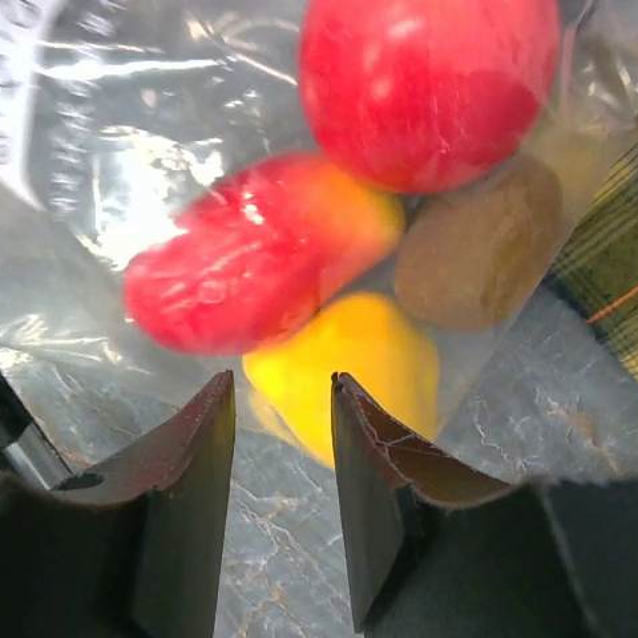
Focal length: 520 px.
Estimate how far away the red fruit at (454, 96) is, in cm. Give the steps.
True size ≈ 7.2 cm
Opposite edges: (301, 96), (546, 96)
Apparent size = 546 − 301 = 245 px
Depth = focal length × true size / apparent size = 520 × 7.2 / 245 = 15.3 cm
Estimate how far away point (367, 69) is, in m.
0.15
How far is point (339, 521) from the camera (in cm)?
30.1
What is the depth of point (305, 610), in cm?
32.9
